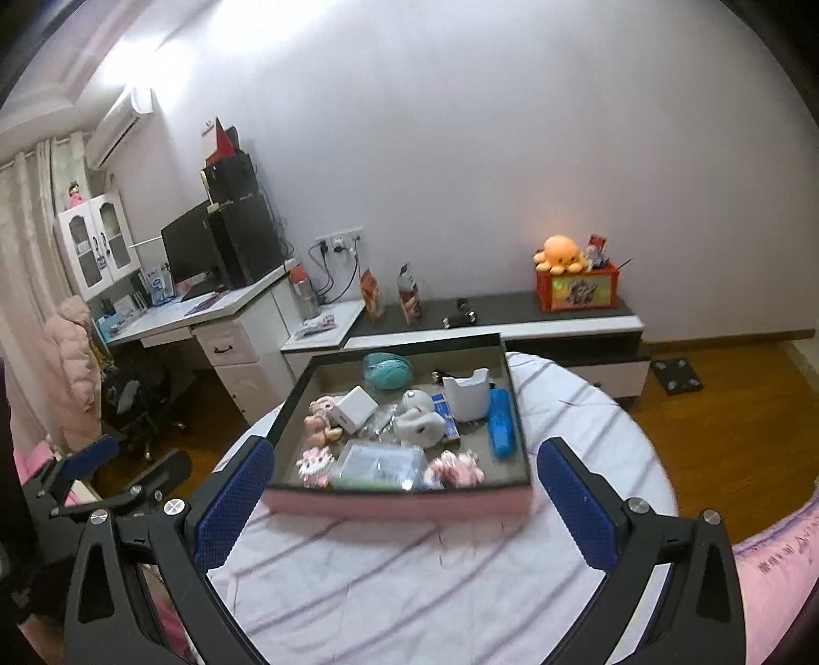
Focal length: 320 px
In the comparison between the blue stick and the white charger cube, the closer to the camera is the blue stick.
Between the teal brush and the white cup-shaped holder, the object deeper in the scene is the teal brush.
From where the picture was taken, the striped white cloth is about 23 cm away.
